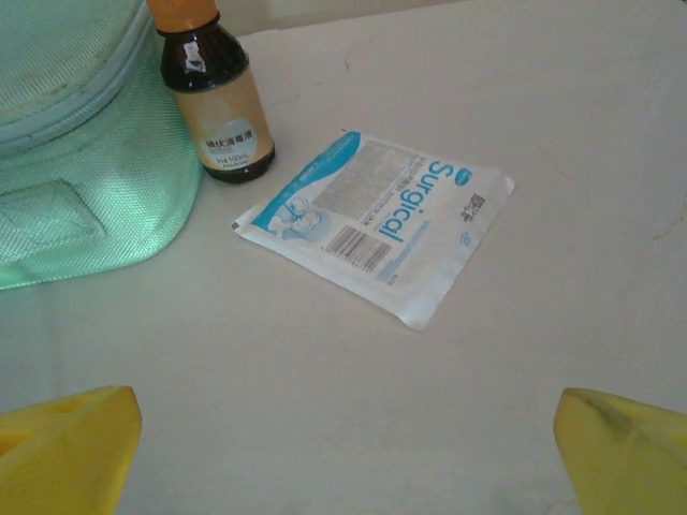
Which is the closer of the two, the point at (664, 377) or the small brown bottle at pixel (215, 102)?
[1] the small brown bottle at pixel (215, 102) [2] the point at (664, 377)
2
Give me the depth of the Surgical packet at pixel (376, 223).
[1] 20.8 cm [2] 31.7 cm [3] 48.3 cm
1
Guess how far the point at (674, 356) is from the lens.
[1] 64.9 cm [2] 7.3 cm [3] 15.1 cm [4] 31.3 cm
3
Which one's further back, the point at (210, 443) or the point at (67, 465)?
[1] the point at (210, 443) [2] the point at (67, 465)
1
